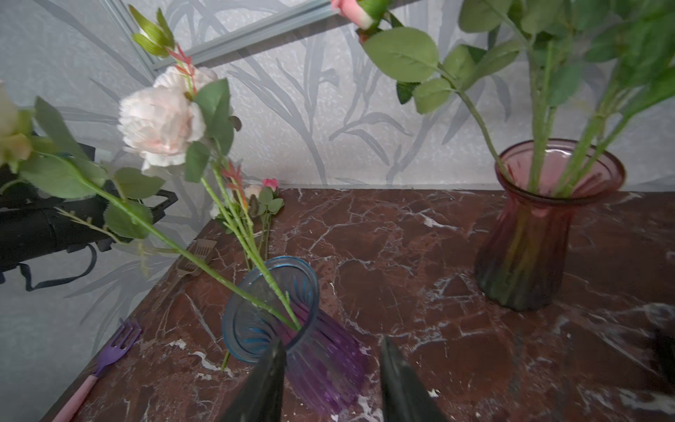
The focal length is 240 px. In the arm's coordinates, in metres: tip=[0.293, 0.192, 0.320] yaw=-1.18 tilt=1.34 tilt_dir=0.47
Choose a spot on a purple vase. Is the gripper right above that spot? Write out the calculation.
Purple vase: pixel (251, 331)
Going straight down, the gripper lands: below the picture
Gap right in the picture ≈ -0.118 m
Gap up in the picture ≈ 0.071 m
Picture right, in the arm's axes = (cos(yaw), sin(yaw)) = (cos(-1.18), sin(-1.18)) = (0.381, -0.925)
Picture up, in the arm's axes = (-sin(yaw), cos(yaw)) = (0.925, 0.381)
Move = gap right × picture right + gap up × picture up = -0.118 × (0.381, -0.925) + 0.071 × (0.925, 0.381) = (0.021, 0.136) m
Goal = tip + move = (0.293, 0.192) + (0.021, 0.136) = (0.314, 0.328) m
Distance to move = √(0.021² + 0.136²) = 0.138 m
Lined up (within 0.02 m)? 0.138 ≥ 0.02, so no
